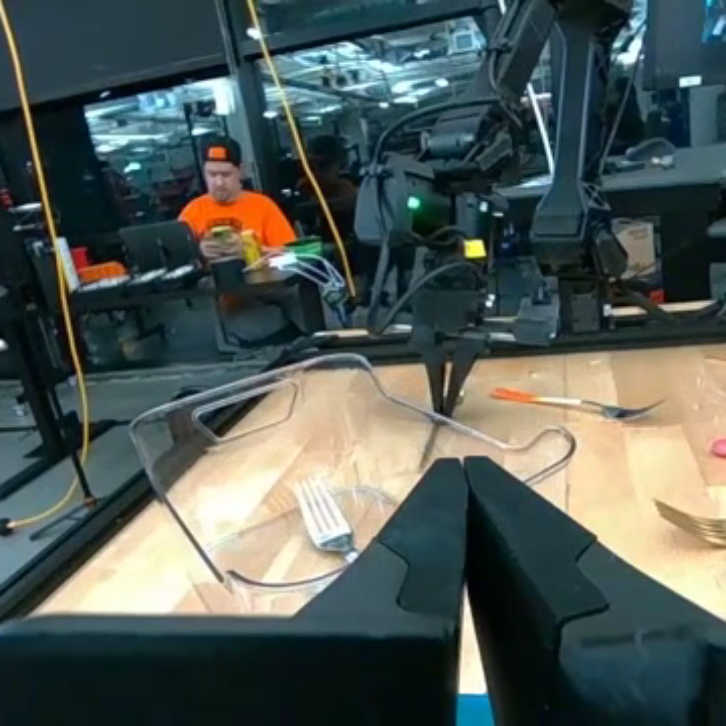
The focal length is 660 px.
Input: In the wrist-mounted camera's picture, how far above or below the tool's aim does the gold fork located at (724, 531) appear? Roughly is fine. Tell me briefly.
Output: I'd say 7 in down.
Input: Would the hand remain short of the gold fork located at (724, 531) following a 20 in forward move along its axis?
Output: No.
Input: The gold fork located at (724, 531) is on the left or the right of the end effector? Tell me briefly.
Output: Right, I think.
